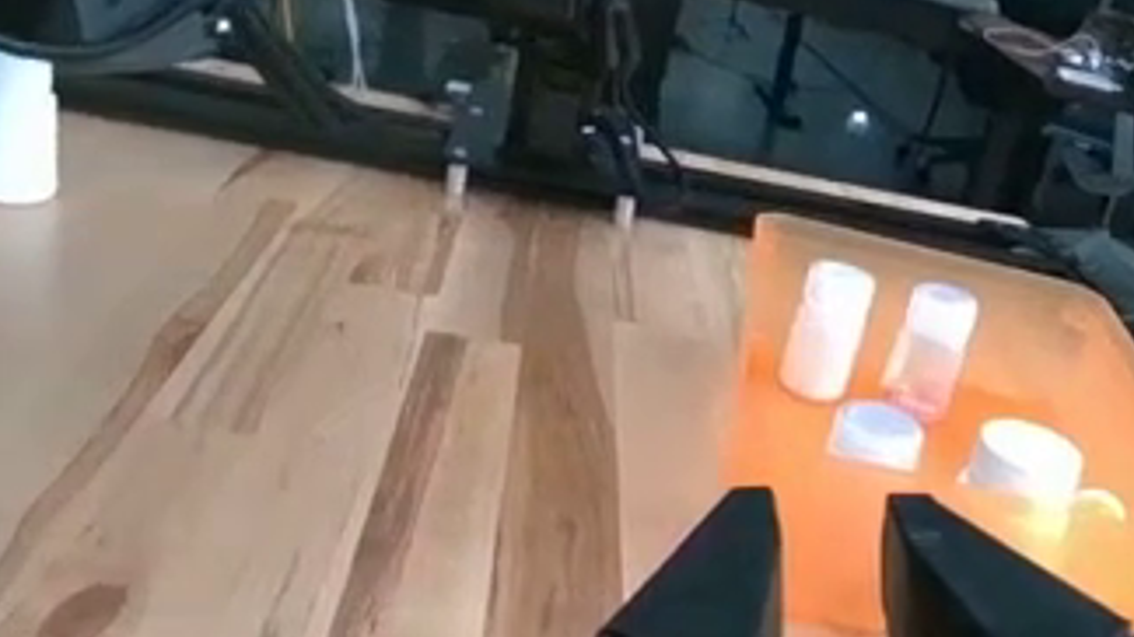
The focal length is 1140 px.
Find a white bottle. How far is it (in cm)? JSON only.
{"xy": [838, 285], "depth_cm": 52.3}
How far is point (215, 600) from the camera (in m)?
0.333
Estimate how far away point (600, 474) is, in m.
0.450
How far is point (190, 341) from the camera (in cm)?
46.9
